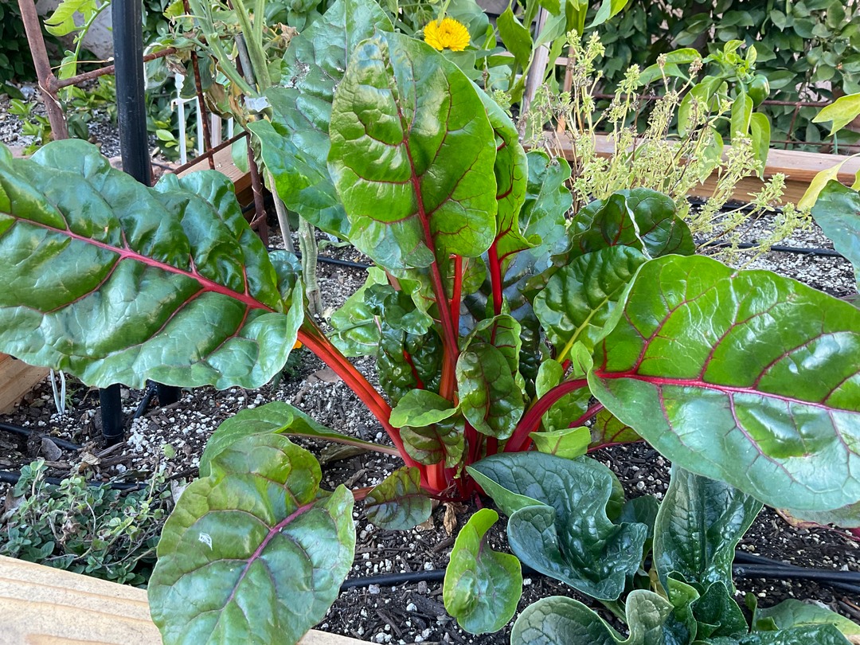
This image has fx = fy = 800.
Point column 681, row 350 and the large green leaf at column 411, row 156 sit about 321 mm from each other.
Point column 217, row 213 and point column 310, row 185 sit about 127 mm from each other.
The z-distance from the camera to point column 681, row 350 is 769 mm.
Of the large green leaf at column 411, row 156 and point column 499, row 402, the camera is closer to the large green leaf at column 411, row 156.
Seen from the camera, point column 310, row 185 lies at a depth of 851 mm.
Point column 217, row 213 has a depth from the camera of 905 mm.
